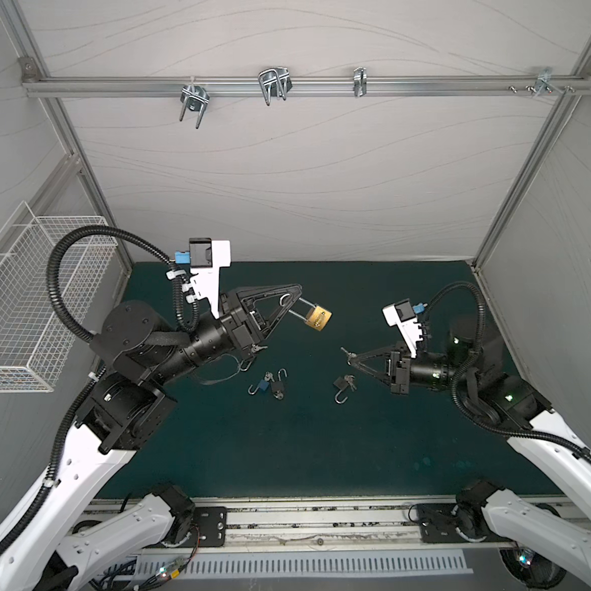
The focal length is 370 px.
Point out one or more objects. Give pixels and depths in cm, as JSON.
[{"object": "dark padlock", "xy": [278, 392], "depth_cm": 94.2}, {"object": "aluminium base rail", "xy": [351, 525], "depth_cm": 77.0}]
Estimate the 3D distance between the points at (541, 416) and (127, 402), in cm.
52.8
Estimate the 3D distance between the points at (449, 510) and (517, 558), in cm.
15.3
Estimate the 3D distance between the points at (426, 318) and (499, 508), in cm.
34.4
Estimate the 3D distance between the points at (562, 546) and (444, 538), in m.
0.265
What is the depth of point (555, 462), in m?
0.461
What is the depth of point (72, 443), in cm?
40.4
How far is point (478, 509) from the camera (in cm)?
64.9
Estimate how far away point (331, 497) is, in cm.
79.7
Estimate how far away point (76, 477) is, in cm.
38.9
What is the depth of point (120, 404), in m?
0.412
